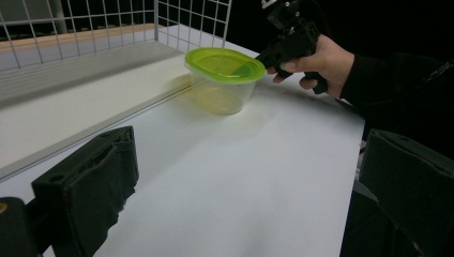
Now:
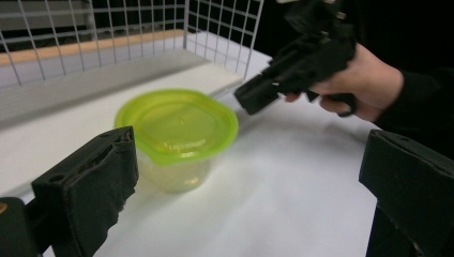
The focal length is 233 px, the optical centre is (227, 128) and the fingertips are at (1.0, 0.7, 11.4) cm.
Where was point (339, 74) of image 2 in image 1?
[303, 57]
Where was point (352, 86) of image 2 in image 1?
[313, 65]
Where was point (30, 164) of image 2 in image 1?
out of view
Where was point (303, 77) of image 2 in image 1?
[272, 59]
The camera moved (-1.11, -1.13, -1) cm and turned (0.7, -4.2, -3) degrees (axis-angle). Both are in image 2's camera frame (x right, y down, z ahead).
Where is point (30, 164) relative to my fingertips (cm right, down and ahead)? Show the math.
In image 1: out of view, so can't triangulate
Depth by eye: about 20.2 cm
Right of the camera = (x - centre x) * depth / focal length = (30 - 227) * 20.2 / 233 = -17.1 cm
Down from the camera = (y - centre y) * depth / focal length = (164 - 128) * 20.2 / 233 = 3.1 cm
From the fingertips = (right, down, depth) - fingertips = (-17.1, 3.1, 20.2) - (1.0, 0.7, 11.4) = (-18.1, 2.4, 8.8) cm
Between the fingers? no
